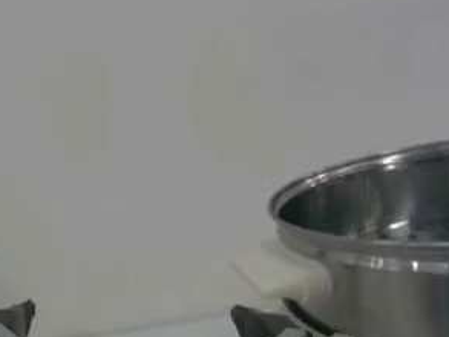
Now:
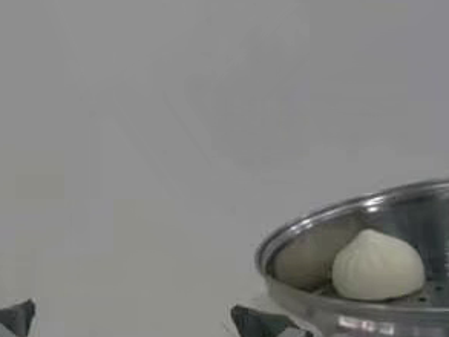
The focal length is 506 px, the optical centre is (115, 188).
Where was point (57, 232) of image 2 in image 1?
[75, 184]
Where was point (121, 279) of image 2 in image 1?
[136, 233]
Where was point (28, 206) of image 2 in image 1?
[47, 157]
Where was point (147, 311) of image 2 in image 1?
[160, 266]
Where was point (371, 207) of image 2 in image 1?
[388, 165]
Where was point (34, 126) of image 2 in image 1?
[56, 78]
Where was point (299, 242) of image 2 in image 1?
[313, 194]
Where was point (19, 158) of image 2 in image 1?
[40, 109]
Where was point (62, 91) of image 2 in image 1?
[85, 43]
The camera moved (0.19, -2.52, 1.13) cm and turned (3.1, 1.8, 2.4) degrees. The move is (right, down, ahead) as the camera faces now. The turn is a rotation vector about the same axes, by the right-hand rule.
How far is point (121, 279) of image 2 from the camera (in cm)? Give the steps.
Same point in image 1: (136, 233)
Lens distortion: small
With the camera's turn undone = (136, 233) rotated by (-3.1, -1.8, -2.4) degrees = (123, 260)
Parallax in y = 260 - 279 = -19 px
Pixels from centre = 260 - 188 = 72 px
Depth = (focal length * move down - pixels from centre * move ahead) / parallax = (506 * (-2.52) - 72 * 1.13) / (-19) = (-1275.12 - 81.36) / (-19) = -1356.48 / (-19) = 71.4 cm
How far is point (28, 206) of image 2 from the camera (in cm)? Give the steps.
Same point in image 1: (47, 157)
Lens distortion: small
With the camera's turn undone = (47, 157) rotated by (-3.1, -1.8, -2.4) degrees = (30, 188)
Parallax in y = 188 - 206 = -18 px
Pixels from centre = 188 - 188 = 0 px
Depth = (focal length * move down - pixels from centre * move ahead) / parallax = (506 * (-2.52) - 0 * 1.13) / (-18) = (-1275.12 - 0) / (-18) = -1275.12 / (-18) = 70.8 cm
